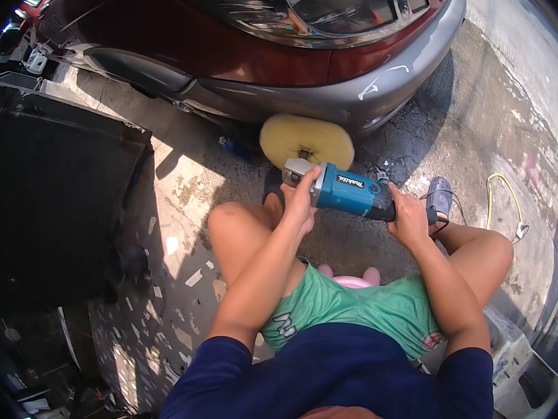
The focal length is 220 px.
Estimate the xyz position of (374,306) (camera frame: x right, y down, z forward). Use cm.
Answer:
(22.7, 23.0, 44.2)

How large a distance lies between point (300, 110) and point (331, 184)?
168mm

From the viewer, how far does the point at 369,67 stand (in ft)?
1.021

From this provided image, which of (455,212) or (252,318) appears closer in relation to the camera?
(252,318)

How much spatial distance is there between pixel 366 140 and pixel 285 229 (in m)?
0.628

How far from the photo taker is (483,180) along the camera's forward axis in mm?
682

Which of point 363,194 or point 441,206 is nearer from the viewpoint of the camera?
point 363,194

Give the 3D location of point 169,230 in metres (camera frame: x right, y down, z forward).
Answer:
(-0.633, 0.121, 1.138)

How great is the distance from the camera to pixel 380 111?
48.5cm

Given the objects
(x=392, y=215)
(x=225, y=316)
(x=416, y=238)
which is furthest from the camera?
(x=392, y=215)

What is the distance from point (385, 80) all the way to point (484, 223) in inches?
34.91

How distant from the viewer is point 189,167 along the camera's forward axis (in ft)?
3.578

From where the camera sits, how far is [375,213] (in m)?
0.442

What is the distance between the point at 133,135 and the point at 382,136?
1369 mm

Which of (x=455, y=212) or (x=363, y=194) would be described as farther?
(x=455, y=212)

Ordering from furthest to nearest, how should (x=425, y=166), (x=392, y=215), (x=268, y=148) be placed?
(x=425, y=166)
(x=268, y=148)
(x=392, y=215)

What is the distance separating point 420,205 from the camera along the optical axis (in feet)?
1.318

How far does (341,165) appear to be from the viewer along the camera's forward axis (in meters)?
0.505

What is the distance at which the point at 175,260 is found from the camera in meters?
1.131

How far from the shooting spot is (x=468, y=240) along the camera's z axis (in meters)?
0.399

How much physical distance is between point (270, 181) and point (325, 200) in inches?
19.80

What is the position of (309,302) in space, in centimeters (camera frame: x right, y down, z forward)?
(6.8, 20.6, 45.2)

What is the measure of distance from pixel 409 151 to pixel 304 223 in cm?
67.2
